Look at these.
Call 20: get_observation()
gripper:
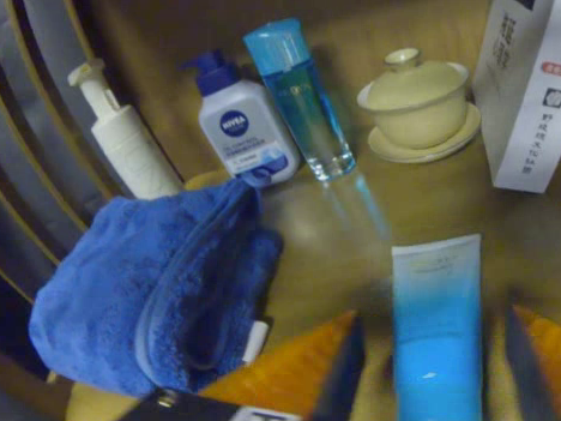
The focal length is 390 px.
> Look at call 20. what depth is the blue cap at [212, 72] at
282 mm
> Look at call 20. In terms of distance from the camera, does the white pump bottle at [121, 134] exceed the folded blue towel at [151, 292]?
Yes
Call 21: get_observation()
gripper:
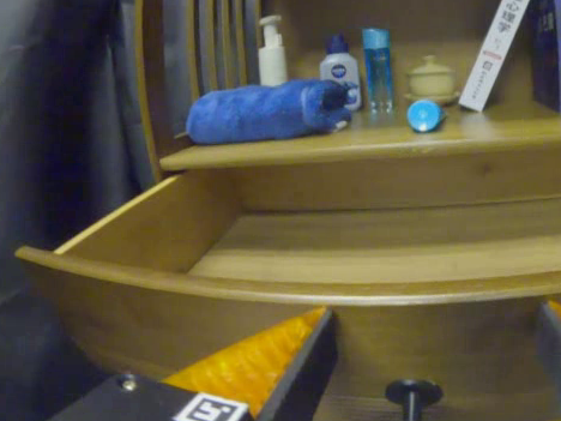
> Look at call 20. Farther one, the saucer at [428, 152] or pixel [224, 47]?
Pixel [224, 47]
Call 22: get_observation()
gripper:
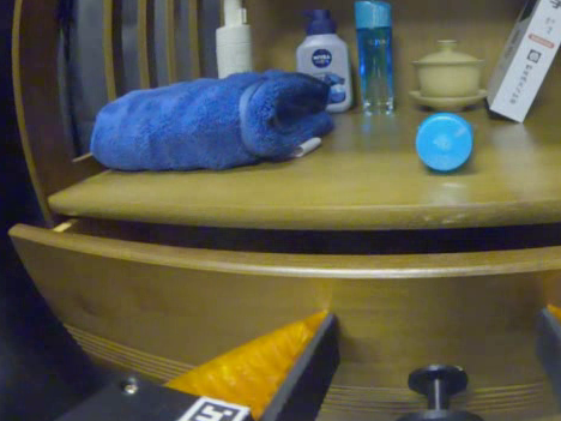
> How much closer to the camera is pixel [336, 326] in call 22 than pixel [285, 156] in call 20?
174 mm
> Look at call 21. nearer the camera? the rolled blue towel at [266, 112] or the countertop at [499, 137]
The countertop
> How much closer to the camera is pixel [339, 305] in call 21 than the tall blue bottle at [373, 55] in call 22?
231 mm
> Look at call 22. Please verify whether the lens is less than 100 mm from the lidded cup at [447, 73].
No
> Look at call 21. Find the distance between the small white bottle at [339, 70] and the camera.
560 mm
